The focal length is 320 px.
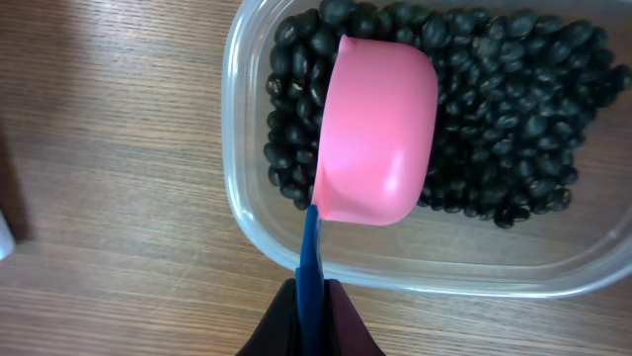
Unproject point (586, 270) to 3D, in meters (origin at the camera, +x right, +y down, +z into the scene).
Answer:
(0.178, 0.060, 0.206)

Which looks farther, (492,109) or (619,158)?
(619,158)

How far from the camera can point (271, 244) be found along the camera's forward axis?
0.409 feet

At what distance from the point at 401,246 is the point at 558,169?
98 millimetres

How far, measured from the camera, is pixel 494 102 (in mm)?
135

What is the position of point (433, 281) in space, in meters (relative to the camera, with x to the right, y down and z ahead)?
(0.082, 0.071, 0.218)

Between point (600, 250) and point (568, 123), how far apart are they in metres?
0.12

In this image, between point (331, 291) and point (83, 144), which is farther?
point (83, 144)

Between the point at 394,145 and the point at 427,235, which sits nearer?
the point at 394,145

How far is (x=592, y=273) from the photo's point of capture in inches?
8.08

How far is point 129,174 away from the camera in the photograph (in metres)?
0.20

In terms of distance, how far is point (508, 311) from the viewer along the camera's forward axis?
8.85 inches

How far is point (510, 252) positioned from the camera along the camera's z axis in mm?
205

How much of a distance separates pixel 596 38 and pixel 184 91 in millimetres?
185

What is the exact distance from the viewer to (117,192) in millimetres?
205

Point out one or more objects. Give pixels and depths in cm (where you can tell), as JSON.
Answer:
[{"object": "clear plastic tub", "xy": [233, 188]}, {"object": "black beans", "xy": [513, 129], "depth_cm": 13.9}, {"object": "pink scoop", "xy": [378, 129], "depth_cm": 11.0}]

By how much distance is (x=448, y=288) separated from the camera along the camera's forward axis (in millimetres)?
218

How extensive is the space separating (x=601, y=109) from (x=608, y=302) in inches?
5.47
